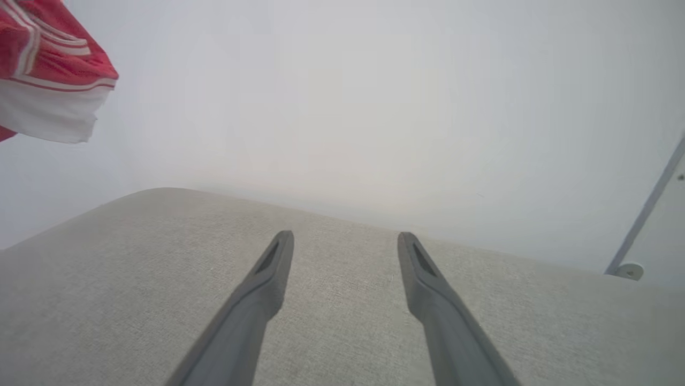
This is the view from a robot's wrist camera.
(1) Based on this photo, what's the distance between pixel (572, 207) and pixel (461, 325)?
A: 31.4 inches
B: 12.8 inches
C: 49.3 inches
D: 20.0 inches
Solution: D
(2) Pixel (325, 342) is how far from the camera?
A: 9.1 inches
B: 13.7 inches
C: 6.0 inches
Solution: A
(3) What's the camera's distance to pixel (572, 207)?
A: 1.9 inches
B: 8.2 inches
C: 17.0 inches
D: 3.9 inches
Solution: C
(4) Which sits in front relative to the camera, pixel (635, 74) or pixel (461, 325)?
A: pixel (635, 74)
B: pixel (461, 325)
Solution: B
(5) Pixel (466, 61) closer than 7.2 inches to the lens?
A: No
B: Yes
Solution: A
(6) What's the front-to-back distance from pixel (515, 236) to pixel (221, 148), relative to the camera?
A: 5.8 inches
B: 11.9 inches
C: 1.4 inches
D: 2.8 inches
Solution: A
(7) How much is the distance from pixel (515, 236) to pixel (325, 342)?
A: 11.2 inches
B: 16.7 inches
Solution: B
